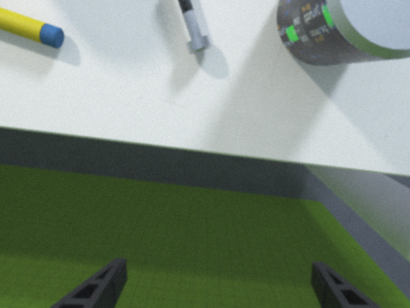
How much lateral travel brings the tool tip in line with the bolt (cm)?
Left by 1.9 cm.
Forward gap along the gripper's pointing direction between gripper tips and the bolt (cm)?
10.7 cm.
What depth would a depth sensor at the camera report for the marker (cm)?
22.9 cm.
To grab the marker, do I steer left or right?
Left.
